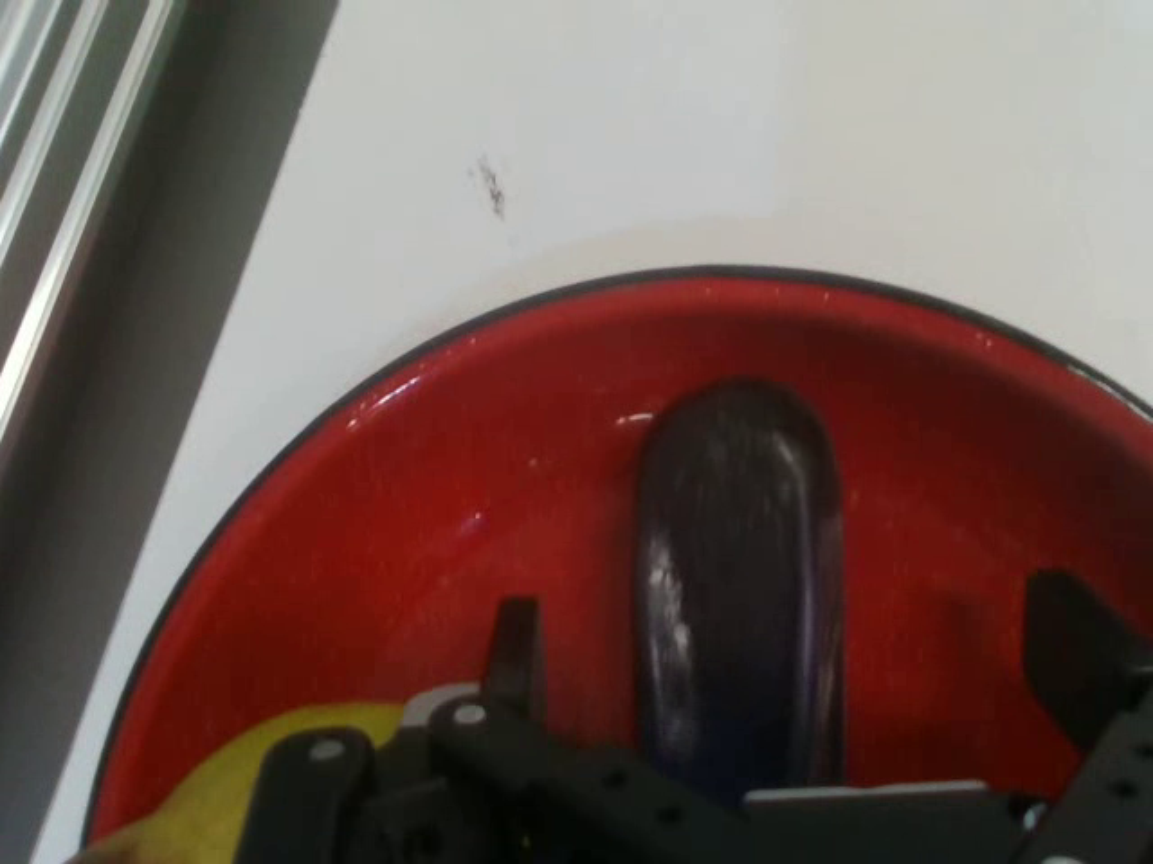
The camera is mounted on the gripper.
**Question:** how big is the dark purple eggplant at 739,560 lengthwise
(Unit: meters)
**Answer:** ~0.080 m.

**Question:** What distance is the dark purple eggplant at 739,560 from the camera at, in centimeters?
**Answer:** ~21.0 cm.

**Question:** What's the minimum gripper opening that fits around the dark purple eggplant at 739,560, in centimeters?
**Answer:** ~3.9 cm.

